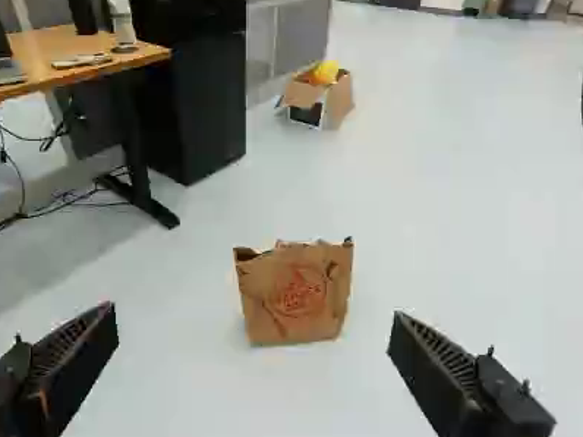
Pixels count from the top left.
Input: how wide the brown paper bag @ 293,296 is (m)?
Output: ~0.335 m.
Input: The cardboard box @ 342,100 and the table @ 106,63: which is further from the camera?
Output: The cardboard box.
Input: depth from camera for the brown paper bag @ 293,296
Give it in m.
Output: ~1.056 m.
